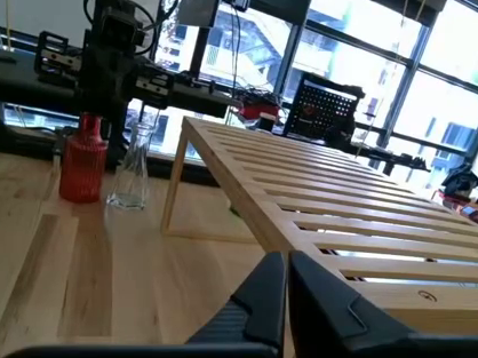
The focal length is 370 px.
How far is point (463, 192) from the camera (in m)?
4.989
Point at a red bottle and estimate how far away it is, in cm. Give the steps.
Position in the image: (85, 156)
Endpoints: (78, 201), (90, 115)
Span in the image = √((90 − 78)² + (201 − 115)²) = 87 px
Physical span ≈ 12.9 cm
Distance from the camera = focal length × physical span ÷ span in the image = 370 × 12.9 ÷ 87 = 54.9 cm
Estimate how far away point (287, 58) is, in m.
3.857
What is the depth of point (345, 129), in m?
2.632
